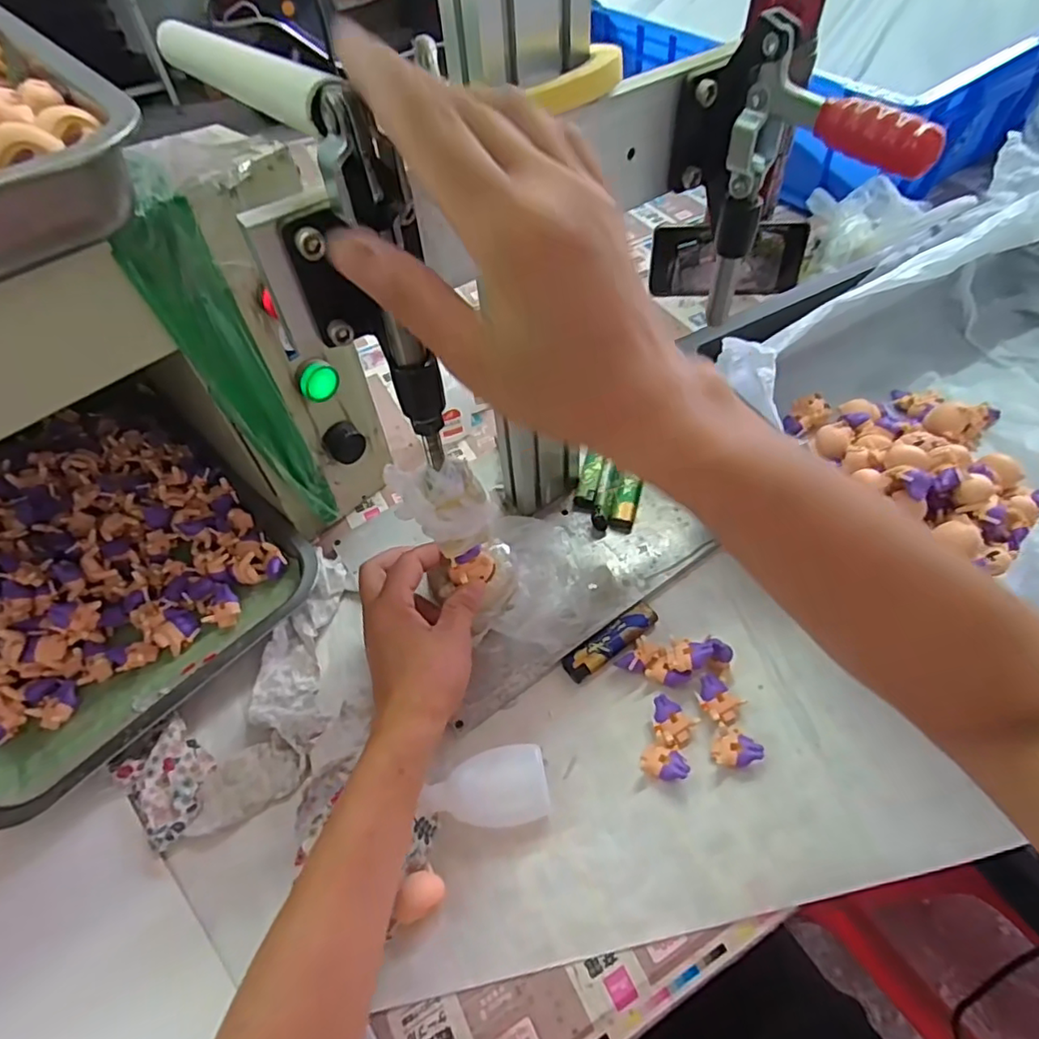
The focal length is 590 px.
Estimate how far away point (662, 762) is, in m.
0.384
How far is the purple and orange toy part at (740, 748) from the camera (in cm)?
39.1
